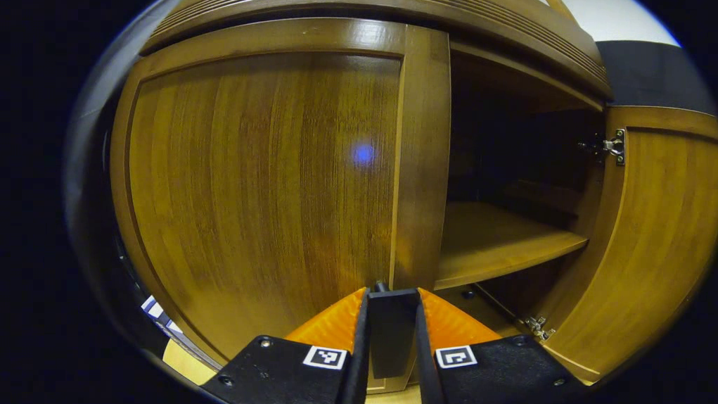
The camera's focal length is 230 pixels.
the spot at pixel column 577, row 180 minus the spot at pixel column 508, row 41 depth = 108mm.
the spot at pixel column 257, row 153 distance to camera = 116mm.
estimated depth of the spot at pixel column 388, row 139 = 124mm.
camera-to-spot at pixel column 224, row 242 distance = 127mm.
